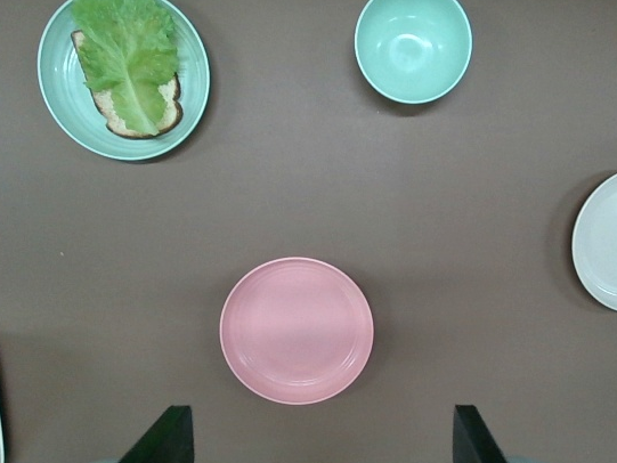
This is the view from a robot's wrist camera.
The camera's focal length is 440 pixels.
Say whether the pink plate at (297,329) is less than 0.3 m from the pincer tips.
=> no
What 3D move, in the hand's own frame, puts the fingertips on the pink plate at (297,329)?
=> left by 0.065 m, down by 0.084 m, forward by 0.423 m
